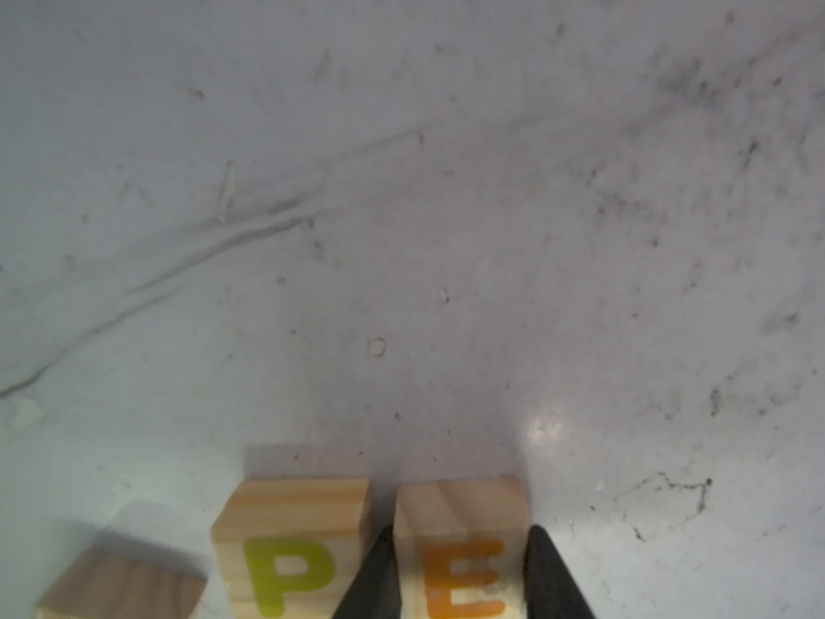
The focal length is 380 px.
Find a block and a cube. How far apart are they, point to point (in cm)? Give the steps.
Block: at (459, 522), depth ≈ 8.4 cm
Cube: at (113, 613), depth ≈ 8.8 cm
Offset across the image ≈ 8.3 cm
Depth offset = 8.8 − 8.4 = 0.4 cm
Distance = √(offset across the image² + depth offset²) = √(8.3² + 0.4²) = 8.3 cm
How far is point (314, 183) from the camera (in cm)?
6.8
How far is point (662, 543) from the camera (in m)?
0.11
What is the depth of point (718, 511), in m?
0.10
